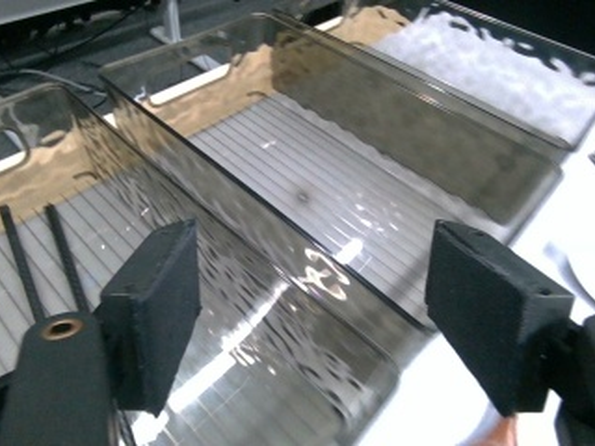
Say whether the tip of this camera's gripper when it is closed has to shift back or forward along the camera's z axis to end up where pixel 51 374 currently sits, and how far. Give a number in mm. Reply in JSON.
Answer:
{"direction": "back", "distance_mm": 61}

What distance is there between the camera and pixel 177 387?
0.209m

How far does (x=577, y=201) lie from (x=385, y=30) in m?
0.264

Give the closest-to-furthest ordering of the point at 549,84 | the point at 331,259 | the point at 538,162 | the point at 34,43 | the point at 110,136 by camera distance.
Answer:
the point at 331,259 < the point at 110,136 < the point at 538,162 < the point at 549,84 < the point at 34,43

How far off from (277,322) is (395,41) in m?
0.372

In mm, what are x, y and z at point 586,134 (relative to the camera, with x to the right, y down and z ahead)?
(234, -72, 336)

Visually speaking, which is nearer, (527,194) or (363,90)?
(527,194)

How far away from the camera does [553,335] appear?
0.070 metres

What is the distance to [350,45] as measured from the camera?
316 mm

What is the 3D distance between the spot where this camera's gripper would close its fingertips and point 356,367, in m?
0.085

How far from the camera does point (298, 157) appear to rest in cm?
33.5

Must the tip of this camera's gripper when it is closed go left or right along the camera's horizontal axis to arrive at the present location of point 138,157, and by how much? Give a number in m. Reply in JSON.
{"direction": "left", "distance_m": 0.091}

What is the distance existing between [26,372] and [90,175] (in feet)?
0.893

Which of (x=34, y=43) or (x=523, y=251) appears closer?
(x=523, y=251)

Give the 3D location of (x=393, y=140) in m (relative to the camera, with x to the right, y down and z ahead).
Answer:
(0.076, -0.066, 0.325)

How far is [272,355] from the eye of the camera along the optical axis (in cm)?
22.5

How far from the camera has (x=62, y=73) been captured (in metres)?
1.490

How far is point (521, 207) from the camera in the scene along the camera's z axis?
27.9cm

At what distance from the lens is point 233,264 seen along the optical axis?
0.677ft

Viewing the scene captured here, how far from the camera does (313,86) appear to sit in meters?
0.352

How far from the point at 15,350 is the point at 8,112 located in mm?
139

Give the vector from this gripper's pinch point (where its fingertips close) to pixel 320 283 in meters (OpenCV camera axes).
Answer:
(0.007, 0.022, 0.086)

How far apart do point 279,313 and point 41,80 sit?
1665mm

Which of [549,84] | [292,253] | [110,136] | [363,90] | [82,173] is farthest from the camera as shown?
[549,84]

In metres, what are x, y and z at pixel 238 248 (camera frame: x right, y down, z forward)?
(-0.028, 0.012, 0.190)

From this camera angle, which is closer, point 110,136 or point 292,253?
point 292,253

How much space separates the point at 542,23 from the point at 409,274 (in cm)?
53.8
